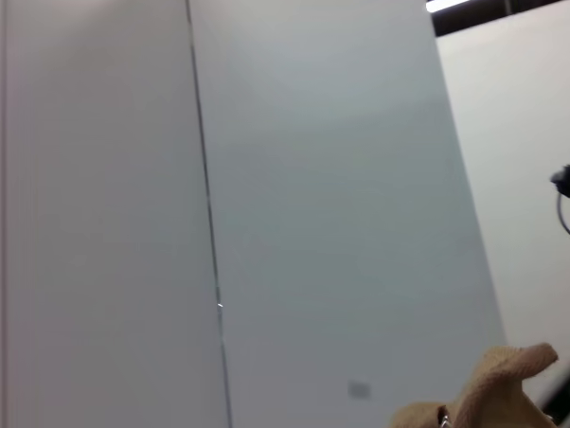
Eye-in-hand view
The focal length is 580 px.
the spot at pixel (516,3) z-depth = 316.9 cm.
the spot at pixel (464,11) z distance from camera = 325.8 cm.
the spot at pixel (107,224) depth estimate = 70.9 cm.
est. distance the spot at pixel (160,293) to the spot at pixel (107,224) = 13.2 cm.
the spot at pixel (543,61) camera range = 223.3 cm.
the spot at pixel (464,11) to the spot at pixel (543,61) dist = 116.2 cm.
3D dist the spot at pixel (330,133) to the spot at pixel (330,306) = 27.7 cm.
camera-to-spot at pixel (160,293) distance = 78.7 cm.
